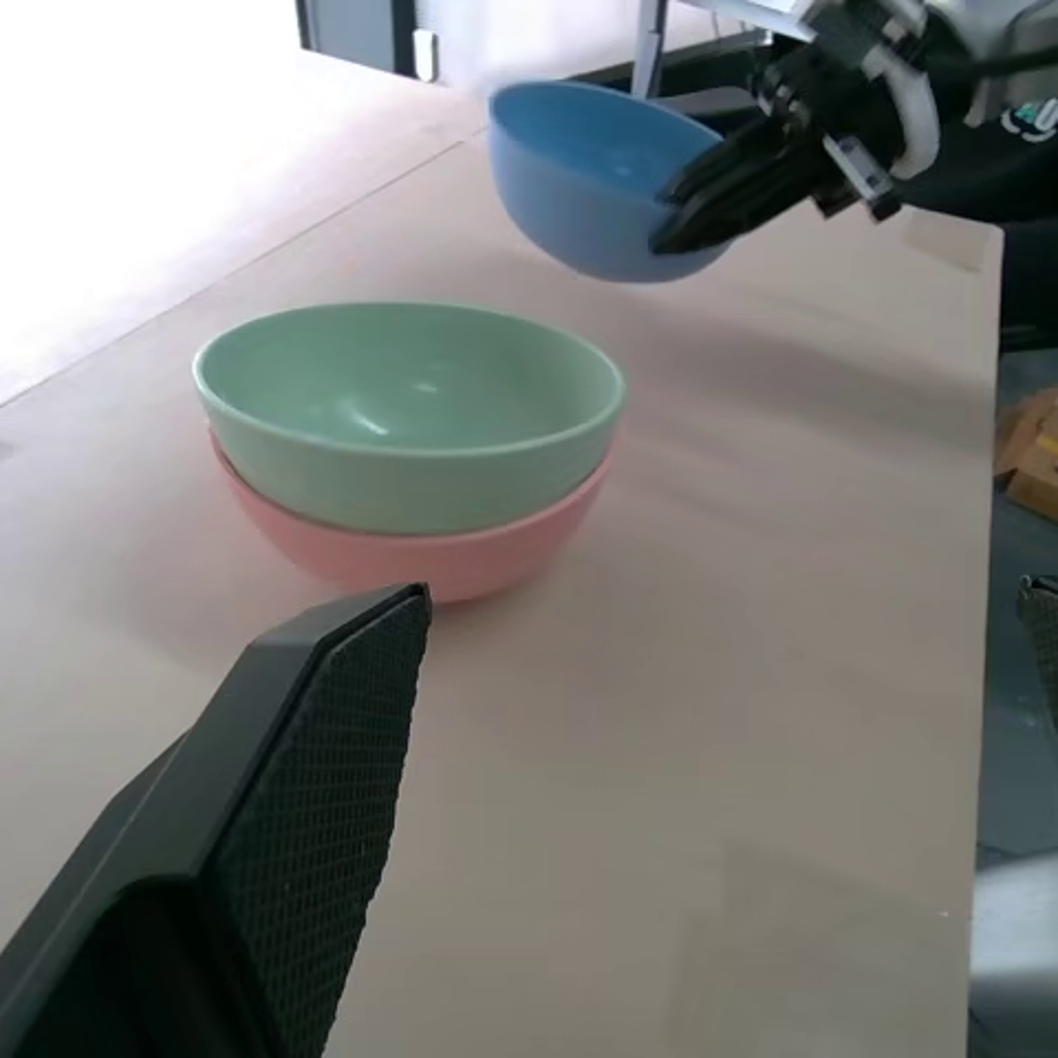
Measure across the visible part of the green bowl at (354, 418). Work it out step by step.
True size ≈ 11.5 cm
Edge pixels: (210, 418), (616, 418)
Size in pixels = 616 - 210 = 406 px
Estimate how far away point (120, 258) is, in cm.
44.8
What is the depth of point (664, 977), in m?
0.21
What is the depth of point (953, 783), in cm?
26.9
